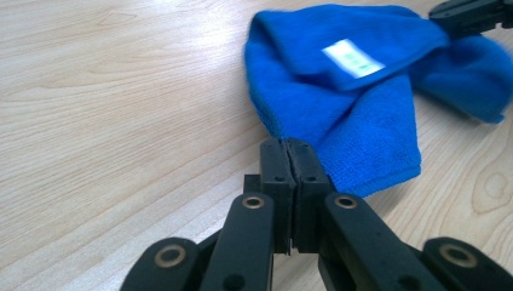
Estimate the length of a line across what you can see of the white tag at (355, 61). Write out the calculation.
Actual size ≈ 3.5 cm
Edge pixels: (332, 44), (371, 73)
Size in pixels = √((371 − 332)² + (73 − 44)²) = 49 px
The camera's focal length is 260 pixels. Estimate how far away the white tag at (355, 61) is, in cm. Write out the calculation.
Depth = focal length × actual size ÷ size in pixels = 260 × 3.5 ÷ 49 = 18.6 cm
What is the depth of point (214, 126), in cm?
17.2
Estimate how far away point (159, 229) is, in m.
0.133
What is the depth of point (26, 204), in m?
0.130
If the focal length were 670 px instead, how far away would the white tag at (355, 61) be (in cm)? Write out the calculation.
Depth = focal length × actual size ÷ size in pixels = 670 × 3.5 ÷ 49 = 47.9 cm
